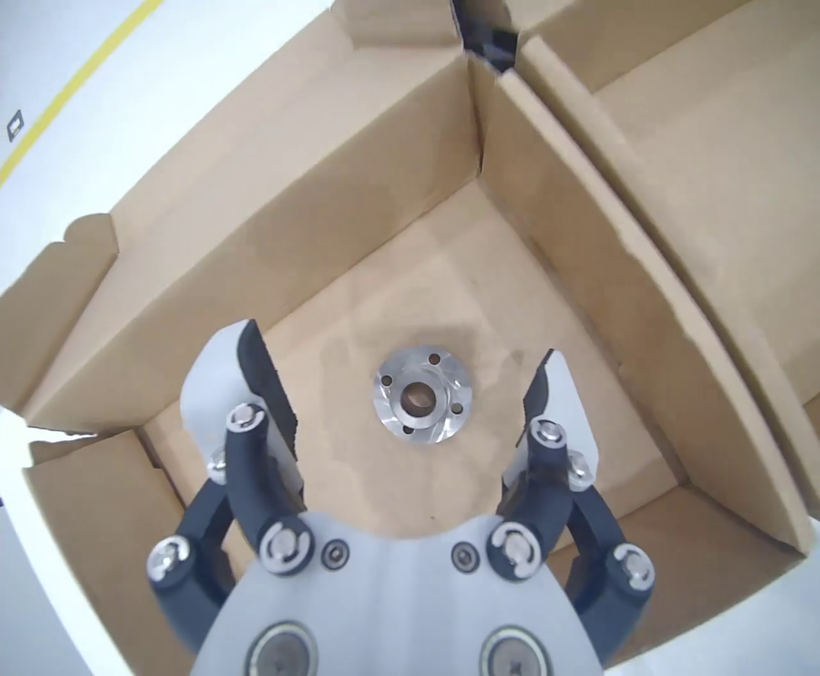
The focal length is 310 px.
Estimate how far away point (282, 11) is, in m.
0.293
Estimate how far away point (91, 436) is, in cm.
19.5
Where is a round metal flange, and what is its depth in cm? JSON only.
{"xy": [421, 400], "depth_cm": 16.0}
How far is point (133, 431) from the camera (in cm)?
20.8
